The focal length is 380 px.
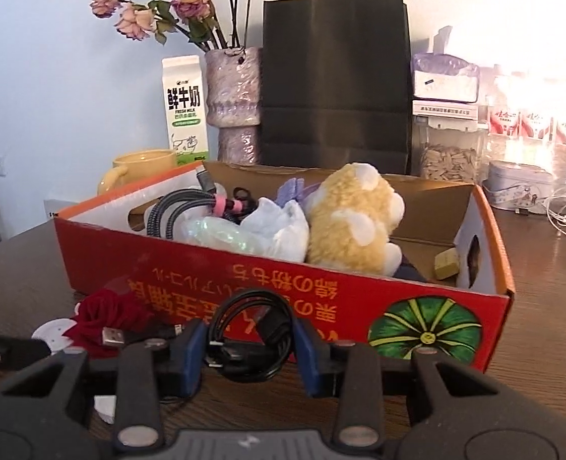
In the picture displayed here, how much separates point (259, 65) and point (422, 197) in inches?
16.33

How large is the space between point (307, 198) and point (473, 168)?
375 mm

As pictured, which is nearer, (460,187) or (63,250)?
(63,250)

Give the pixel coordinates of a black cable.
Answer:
(252, 341)

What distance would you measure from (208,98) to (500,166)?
0.526 meters

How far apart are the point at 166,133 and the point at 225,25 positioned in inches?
13.17

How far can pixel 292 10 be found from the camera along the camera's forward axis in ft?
1.876

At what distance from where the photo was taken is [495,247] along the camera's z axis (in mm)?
206

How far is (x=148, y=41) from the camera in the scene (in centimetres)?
81.3

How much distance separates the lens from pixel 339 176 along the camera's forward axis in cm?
26.5

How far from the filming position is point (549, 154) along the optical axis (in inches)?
20.57

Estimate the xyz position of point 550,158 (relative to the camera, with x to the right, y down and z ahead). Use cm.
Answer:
(47.1, -12.6, 52.4)

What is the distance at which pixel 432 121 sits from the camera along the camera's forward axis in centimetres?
51.4

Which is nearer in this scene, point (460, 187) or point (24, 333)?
point (24, 333)

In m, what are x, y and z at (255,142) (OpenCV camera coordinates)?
(-0.050, -0.166, 0.699)

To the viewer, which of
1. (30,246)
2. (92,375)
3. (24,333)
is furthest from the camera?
(30,246)

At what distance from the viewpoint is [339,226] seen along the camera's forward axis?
8.90 inches

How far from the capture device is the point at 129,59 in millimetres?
855
